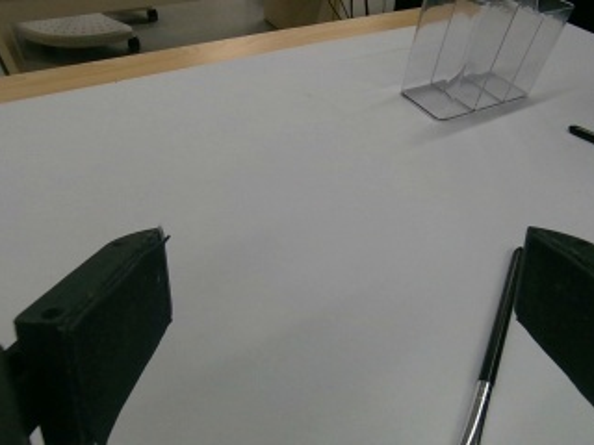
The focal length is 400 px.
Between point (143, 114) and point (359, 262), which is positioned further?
point (143, 114)

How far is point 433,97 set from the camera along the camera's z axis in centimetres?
35.4

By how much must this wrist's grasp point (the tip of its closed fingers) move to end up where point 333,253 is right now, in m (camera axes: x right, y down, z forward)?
(0.011, 0.011, 0.132)

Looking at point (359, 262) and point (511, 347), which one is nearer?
point (511, 347)

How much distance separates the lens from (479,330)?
0.21m

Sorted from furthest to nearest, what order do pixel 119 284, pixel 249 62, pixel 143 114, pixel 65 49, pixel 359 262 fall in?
1. pixel 65 49
2. pixel 249 62
3. pixel 143 114
4. pixel 359 262
5. pixel 119 284

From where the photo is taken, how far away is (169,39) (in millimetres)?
1832

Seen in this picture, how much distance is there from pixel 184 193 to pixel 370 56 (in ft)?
0.93

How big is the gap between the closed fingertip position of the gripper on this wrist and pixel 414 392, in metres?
0.11

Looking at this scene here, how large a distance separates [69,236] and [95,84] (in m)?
0.23

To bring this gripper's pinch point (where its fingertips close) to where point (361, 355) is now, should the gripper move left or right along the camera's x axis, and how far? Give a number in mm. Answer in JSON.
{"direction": "right", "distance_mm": 21}

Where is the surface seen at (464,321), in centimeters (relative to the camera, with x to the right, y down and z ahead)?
(9.1, 5.4, 21.6)

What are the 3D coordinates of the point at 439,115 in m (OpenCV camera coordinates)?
(0.126, -0.095, 0.356)

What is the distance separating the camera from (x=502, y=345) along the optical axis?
20.3 cm

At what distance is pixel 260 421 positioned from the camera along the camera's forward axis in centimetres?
17.5

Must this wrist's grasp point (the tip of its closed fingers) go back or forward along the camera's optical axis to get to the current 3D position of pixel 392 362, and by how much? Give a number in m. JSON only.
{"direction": "forward", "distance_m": 0.084}

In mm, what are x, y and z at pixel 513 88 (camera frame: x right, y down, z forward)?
(206, -128, 379)

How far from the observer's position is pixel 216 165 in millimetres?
296

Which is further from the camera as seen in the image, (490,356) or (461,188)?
(461,188)

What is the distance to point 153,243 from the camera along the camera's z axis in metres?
0.09

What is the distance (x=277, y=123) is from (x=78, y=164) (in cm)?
15.5

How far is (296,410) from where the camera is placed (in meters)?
0.18

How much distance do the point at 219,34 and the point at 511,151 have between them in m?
1.87

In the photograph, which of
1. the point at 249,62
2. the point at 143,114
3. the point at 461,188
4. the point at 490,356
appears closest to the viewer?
the point at 490,356

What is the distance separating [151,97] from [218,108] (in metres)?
0.06

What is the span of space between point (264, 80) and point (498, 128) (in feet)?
0.72

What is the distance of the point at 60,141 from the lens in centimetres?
30.6
